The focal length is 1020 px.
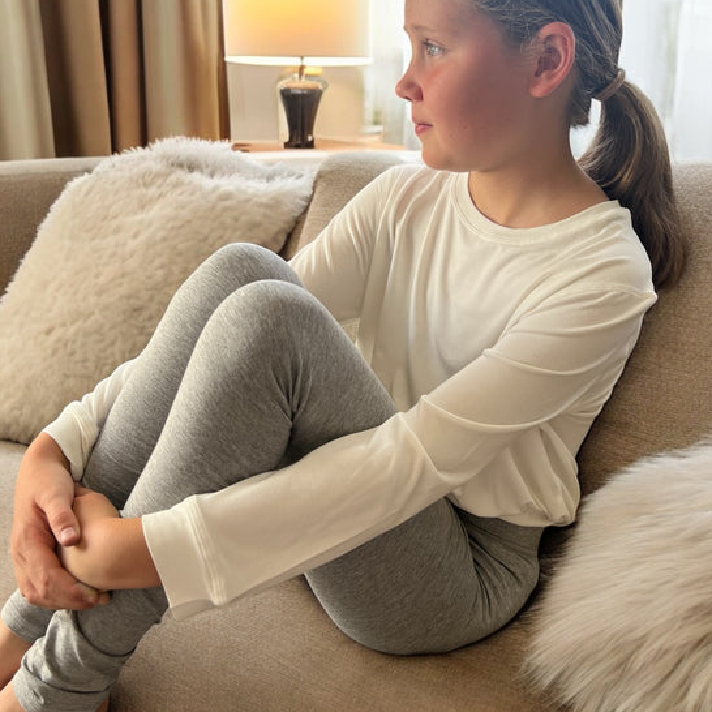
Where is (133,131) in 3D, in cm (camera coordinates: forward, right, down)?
(286, -63, -63)

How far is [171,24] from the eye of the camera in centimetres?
280

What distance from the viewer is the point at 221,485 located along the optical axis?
2.99 feet

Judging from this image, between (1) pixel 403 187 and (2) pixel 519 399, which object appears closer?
(2) pixel 519 399

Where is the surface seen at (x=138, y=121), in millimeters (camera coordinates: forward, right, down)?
(2879, -614, -662)

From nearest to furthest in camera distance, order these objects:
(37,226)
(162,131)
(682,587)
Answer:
(682,587)
(37,226)
(162,131)

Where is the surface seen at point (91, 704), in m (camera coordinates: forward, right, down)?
(0.91, -0.23, 0.31)

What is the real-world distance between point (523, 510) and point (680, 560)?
0.25 m

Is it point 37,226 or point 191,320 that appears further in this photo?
point 37,226

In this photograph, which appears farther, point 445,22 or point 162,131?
point 162,131

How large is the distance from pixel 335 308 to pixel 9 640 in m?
0.53

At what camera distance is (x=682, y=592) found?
2.66 ft

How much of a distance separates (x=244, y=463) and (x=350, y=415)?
0.35 ft

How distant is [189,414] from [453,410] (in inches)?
9.4

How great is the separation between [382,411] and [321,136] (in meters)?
2.14

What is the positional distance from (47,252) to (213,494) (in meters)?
0.81

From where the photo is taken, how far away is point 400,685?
96 cm

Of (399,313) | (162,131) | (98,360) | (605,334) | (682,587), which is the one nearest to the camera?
(682,587)

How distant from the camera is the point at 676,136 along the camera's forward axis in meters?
2.39

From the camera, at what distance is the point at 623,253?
40.6 inches

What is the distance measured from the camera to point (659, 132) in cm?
114

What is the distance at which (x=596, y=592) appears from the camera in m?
0.89

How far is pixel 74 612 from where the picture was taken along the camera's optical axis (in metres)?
0.91
